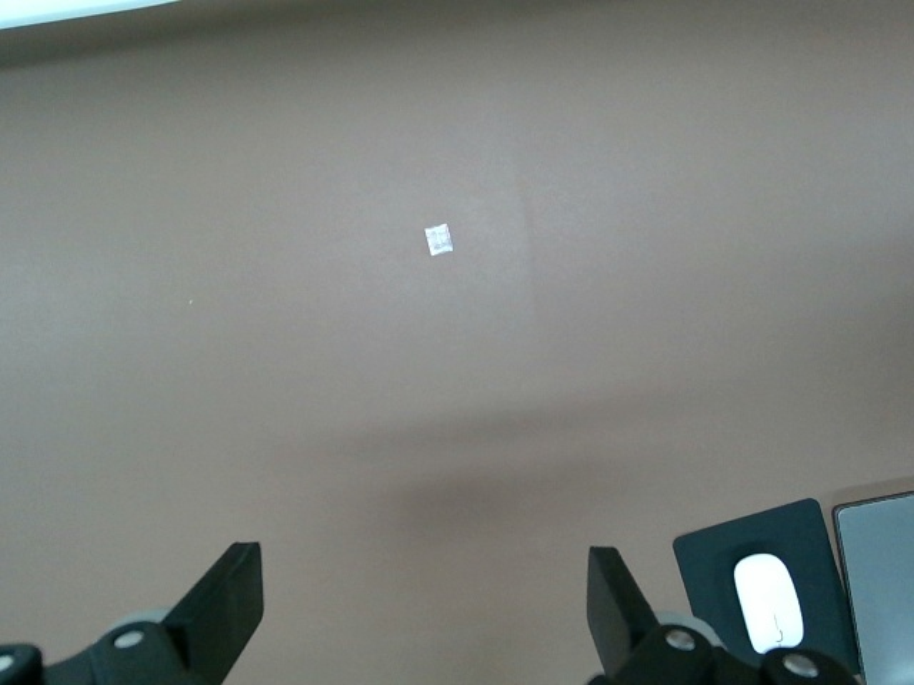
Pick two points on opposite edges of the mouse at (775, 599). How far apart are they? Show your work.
Physical size: about 5.8 cm
Opposite edges: (742, 609), (796, 594)
Apparent size = sqrt((796 - 742)^2 + (609 - 594)^2) = 56 px
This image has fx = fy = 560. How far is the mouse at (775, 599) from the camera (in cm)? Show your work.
Depth = focal length * physical size / apparent size = 560 * 5.8 / 56 = 58.0 cm
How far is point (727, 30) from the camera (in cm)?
55.5
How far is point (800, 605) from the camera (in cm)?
59.8
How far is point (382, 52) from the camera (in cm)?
57.1
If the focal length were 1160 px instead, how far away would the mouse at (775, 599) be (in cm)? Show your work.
Depth = focal length * physical size / apparent size = 1160 * 5.8 / 56 = 120.1 cm
